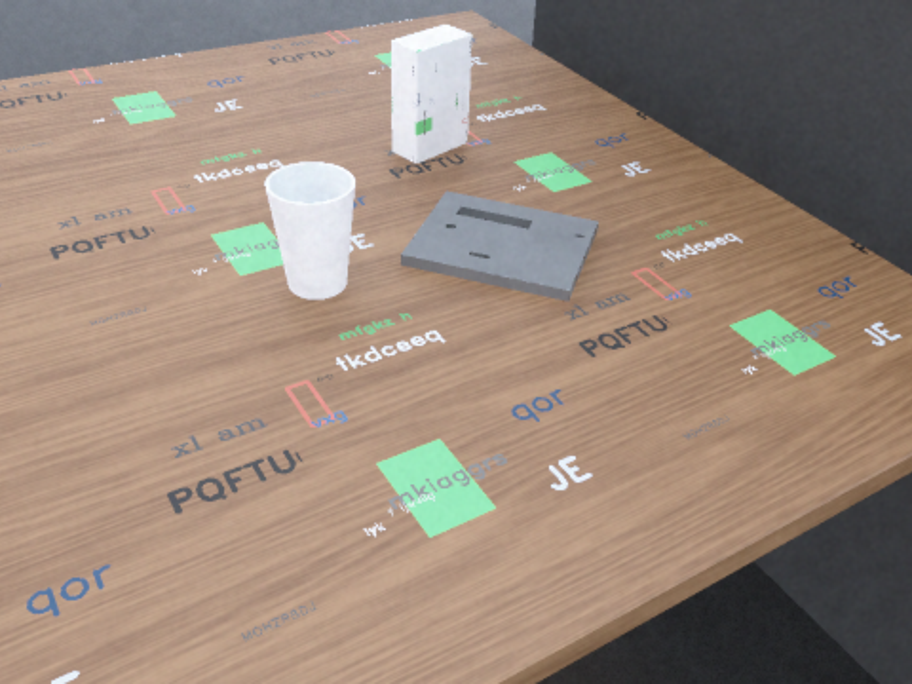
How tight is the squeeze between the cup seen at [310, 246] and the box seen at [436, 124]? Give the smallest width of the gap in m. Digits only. 0.236
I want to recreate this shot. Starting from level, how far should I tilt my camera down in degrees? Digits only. 38
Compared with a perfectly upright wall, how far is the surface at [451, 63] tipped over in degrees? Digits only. 0
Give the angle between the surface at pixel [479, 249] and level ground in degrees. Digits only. 1
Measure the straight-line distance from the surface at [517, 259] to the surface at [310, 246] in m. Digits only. 0.218
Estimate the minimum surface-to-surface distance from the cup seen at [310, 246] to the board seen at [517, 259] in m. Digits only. 0.058
